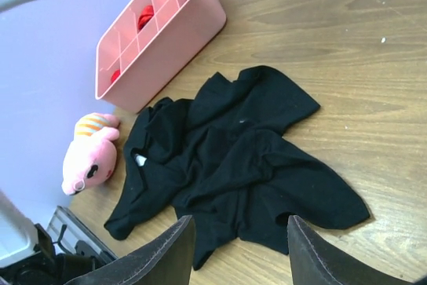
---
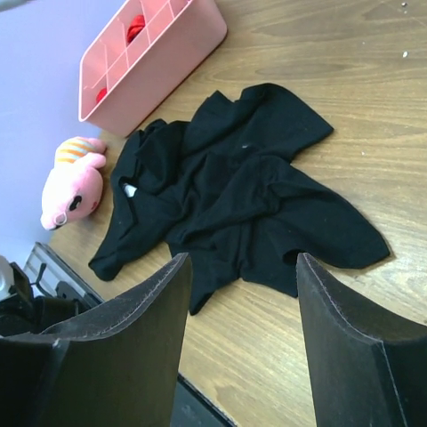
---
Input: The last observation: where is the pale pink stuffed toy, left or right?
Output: Left
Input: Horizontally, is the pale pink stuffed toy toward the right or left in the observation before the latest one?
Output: Left
